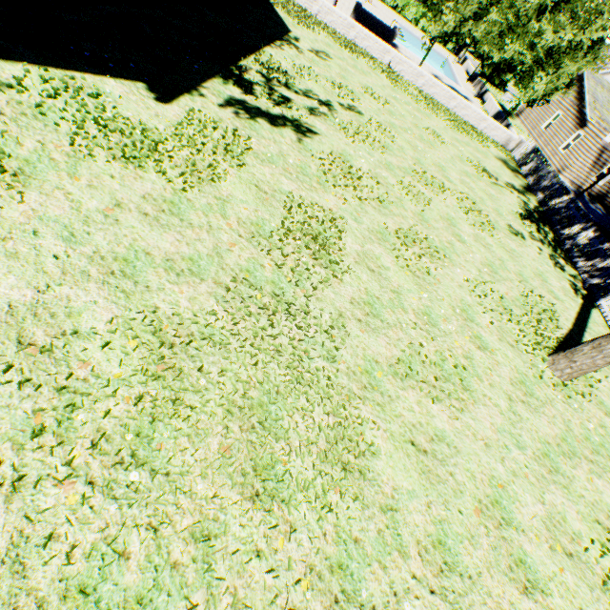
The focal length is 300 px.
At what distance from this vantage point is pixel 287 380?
4289 mm

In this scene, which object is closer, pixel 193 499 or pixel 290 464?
pixel 193 499

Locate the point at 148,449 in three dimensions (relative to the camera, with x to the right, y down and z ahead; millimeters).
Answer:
(-1648, 1517, 3205)

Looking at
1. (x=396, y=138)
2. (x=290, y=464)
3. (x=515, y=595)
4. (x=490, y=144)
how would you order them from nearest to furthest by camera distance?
1. (x=290, y=464)
2. (x=515, y=595)
3. (x=396, y=138)
4. (x=490, y=144)

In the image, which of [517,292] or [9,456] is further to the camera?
[517,292]

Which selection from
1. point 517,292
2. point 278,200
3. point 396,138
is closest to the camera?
point 278,200

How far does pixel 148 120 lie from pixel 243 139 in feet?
6.74

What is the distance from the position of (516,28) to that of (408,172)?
24.6 meters

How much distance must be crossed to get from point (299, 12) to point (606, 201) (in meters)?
26.8

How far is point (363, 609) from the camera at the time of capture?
324cm

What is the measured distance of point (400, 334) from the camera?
5891 millimetres

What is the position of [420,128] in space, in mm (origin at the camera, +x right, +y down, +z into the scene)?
(5520, -8428, 14539)

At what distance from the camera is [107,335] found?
143 inches

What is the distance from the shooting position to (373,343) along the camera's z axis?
5.44 metres

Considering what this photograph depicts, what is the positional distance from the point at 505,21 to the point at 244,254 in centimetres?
3458

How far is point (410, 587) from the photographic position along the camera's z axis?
3547 mm

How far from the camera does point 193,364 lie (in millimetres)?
3889

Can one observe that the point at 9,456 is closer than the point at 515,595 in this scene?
Yes

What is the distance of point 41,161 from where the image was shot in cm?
457

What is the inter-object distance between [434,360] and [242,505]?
13.9 feet

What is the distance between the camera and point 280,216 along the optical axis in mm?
6289

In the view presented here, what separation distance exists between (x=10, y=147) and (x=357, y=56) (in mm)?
18373

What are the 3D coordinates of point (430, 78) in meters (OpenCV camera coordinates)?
(7.74, -13.97, 18.83)
